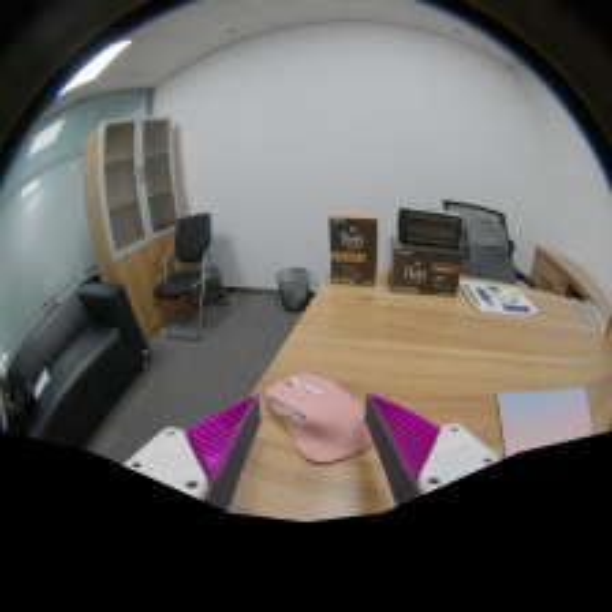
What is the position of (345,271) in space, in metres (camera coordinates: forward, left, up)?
(0.496, -0.082, 0.071)

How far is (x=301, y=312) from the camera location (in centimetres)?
184.5

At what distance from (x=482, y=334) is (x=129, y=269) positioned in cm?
194.7

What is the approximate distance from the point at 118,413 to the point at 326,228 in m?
1.90

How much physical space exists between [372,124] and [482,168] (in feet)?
2.72

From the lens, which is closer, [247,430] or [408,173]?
[247,430]

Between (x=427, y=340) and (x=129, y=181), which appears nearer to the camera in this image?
(x=427, y=340)

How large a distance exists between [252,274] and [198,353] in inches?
34.80

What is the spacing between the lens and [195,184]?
1789 millimetres

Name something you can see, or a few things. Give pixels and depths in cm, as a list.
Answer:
- rounded pink plastic mouse [318, 416]: 19.8 cm
- wooden bench [465, 356]: 28.6 cm

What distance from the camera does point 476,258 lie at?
0.92m

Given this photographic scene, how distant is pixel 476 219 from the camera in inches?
36.80

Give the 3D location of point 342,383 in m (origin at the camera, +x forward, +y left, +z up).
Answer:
(0.278, -0.044, -0.095)

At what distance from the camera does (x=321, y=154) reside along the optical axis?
4.703ft

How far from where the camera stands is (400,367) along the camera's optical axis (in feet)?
0.95

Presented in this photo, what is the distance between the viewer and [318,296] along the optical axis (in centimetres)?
47.6

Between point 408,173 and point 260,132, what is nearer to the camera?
point 408,173

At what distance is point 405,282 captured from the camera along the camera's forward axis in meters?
0.45
